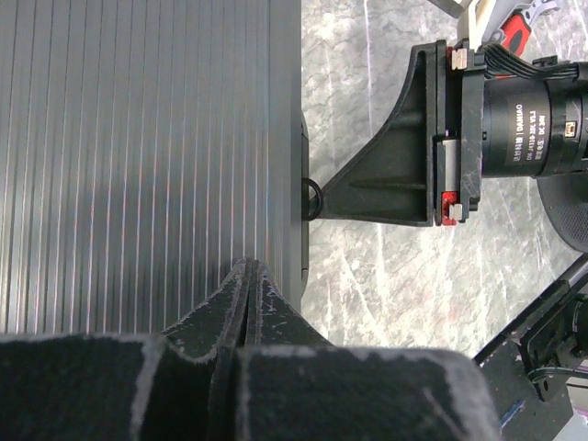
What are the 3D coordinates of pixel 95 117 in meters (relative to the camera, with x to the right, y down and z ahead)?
(-0.066, -0.034, 0.127)

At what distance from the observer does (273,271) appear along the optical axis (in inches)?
6.27

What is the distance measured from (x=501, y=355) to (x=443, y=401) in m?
0.42

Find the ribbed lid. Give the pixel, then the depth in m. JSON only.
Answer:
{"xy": [84, 138], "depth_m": 0.125}

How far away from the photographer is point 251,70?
0.16m

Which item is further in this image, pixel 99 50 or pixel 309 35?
pixel 309 35

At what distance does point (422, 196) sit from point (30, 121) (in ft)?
0.66

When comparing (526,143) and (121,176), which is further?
(526,143)

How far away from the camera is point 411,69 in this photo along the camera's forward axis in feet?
0.72

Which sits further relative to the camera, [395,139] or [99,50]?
[395,139]

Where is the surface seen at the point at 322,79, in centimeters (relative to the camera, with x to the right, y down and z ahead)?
(2.1, -10.7, 30.5)

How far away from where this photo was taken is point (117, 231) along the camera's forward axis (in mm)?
128

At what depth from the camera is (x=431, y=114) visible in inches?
8.60

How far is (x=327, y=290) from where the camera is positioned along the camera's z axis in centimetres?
29.0

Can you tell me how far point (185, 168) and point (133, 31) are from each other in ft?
0.17

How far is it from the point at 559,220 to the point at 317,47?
347mm

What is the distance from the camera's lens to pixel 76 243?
12.1cm

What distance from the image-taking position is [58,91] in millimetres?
122
